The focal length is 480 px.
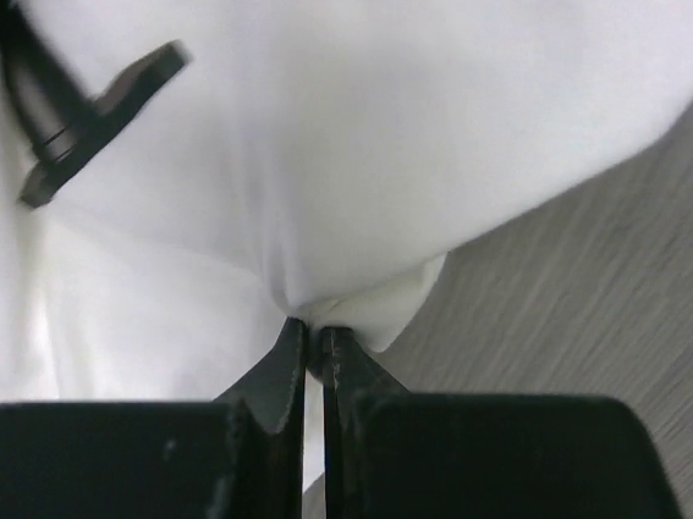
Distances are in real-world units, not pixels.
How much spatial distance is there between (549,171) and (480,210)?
0.022 m

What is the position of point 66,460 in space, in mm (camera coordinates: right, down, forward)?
(-18, 13, 31)

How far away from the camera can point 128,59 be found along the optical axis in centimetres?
15.1

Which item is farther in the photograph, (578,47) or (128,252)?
(128,252)

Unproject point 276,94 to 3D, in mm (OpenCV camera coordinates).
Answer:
(-21, -50, 145)

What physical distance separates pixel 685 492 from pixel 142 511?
213 mm

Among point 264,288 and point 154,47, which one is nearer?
point 154,47

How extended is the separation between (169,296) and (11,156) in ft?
0.266

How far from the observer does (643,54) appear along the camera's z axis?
11.9cm

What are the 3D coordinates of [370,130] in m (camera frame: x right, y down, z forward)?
(0.007, -0.039, 0.147)

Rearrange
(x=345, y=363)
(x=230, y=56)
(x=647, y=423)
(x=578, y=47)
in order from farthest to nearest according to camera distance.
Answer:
(x=647, y=423) > (x=230, y=56) > (x=578, y=47) > (x=345, y=363)

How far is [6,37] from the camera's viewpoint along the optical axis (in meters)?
0.160

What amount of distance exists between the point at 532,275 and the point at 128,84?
0.145 meters

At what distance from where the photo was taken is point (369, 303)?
0.510 ft

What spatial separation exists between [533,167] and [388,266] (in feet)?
0.171

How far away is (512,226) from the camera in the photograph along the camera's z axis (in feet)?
0.483

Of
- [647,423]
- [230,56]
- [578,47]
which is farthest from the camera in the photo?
[647,423]

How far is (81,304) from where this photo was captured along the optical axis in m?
0.203

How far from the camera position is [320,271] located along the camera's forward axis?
15.5 centimetres

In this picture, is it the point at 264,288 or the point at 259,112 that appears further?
the point at 264,288

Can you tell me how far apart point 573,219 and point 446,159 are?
0.041 meters

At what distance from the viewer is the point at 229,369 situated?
19.6 centimetres

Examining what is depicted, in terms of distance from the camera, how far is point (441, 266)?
6.29 inches
